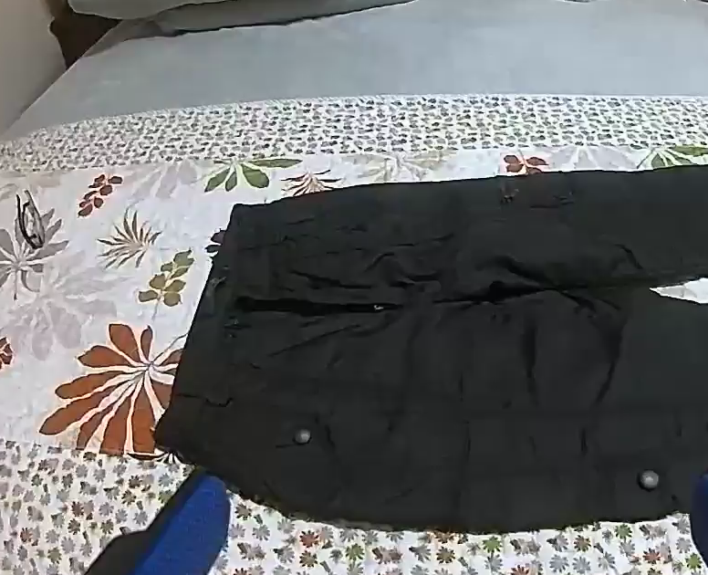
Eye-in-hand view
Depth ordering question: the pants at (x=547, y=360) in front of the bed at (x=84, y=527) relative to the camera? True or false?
False.
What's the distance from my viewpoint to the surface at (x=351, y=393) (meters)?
I'd say 0.461 meters.
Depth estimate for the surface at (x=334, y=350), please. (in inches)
I'd estimate 19.7 inches.
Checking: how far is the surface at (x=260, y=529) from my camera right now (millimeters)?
Somewhere near 393 millimeters.
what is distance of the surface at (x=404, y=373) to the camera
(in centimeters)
It's roughly 47.0 centimeters from the lens.
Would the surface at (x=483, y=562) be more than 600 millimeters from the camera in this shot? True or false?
False.
